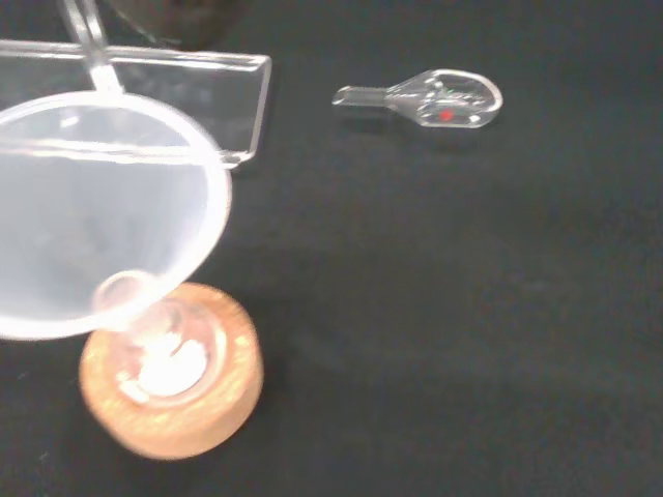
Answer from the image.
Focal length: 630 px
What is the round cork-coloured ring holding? A clear glass vessel is sitting in it.
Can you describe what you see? I see a dark surface with a small clear glass vessel lying on its side, another clear vessel in a round cork-coloured holder, a clear rectangular dish, and a large translucent round object partly in view at the left.
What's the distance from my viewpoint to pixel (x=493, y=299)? Roughly 34.5 cm.
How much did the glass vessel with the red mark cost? I can't tell its price from the picture.
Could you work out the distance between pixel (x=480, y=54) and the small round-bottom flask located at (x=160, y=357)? My estimate is 31.8 cm.
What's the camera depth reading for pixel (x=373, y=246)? 36.4 cm or so.
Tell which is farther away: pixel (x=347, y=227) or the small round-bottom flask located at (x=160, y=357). My answer is pixel (x=347, y=227).
